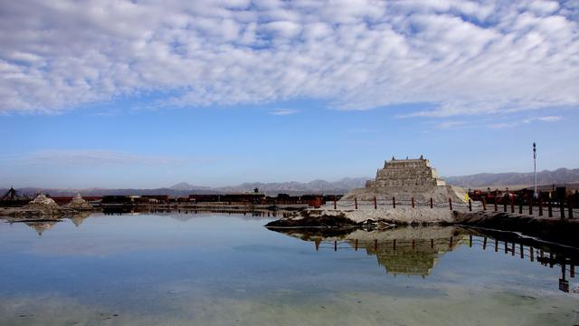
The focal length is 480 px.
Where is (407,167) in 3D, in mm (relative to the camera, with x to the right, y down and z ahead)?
(10398, 359, 42531)

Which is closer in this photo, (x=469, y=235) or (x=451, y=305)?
(x=451, y=305)

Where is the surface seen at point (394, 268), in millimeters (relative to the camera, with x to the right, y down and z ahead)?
(3299, 3299, 15117)

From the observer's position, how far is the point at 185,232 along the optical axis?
28.0 meters

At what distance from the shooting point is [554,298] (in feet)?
35.6

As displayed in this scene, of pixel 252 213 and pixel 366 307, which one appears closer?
pixel 366 307

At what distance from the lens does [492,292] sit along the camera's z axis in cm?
1155

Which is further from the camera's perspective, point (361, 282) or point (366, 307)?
point (361, 282)

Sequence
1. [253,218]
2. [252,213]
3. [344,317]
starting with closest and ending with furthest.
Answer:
[344,317]
[253,218]
[252,213]

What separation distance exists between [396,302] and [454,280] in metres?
3.17

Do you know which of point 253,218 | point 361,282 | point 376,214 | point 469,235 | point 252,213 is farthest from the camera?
point 252,213

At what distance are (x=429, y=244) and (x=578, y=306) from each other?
409 inches

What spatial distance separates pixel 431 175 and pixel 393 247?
22710 millimetres

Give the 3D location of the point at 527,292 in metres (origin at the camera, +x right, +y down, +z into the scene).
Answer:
(5.71, 3.09, 11.56)

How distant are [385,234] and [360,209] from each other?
23.3 feet

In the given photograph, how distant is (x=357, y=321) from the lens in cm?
929

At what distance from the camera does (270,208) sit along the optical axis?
5541cm

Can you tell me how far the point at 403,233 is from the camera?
25234 millimetres

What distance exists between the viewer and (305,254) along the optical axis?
1842cm

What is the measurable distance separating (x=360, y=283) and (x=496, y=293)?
3.31m

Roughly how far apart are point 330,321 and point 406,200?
29.2 metres

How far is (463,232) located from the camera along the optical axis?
83.4 feet

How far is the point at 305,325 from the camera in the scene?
9062 mm
